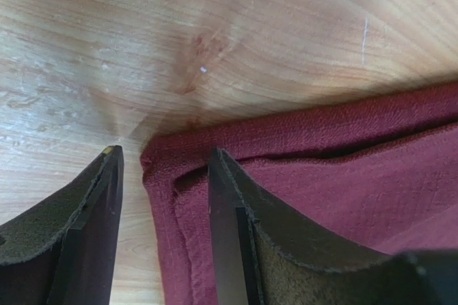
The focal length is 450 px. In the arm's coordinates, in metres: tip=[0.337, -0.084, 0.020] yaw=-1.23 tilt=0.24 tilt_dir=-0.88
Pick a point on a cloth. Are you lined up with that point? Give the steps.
Cloth: pixel (415, 168)
Going straight down, the gripper lands at: (158, 132)
Offset right in the image ~ 0.114 m
Offset up in the image ~ -0.040 m
Image right, in the arm's axes = (cos(yaw), sin(yaw)) = (cos(-1.23), sin(-1.23)) = (0.334, -0.942)
Image up, in the arm's axes = (-sin(yaw), cos(yaw)) = (0.942, 0.334)
Move = offset right * image right + offset up * image up = 0.114 * (0.334, -0.942) + (-0.040) * (0.942, 0.334) = (0.000, -0.121) m
Target = tip + move = (0.337, -0.084) + (0.000, -0.121) = (0.337, -0.205) m
Distance to move = sqrt(0.000**2 + (-0.121)**2) = 0.121 m
Lined up (within 0.02 m)? 0.121 >= 0.02, so no
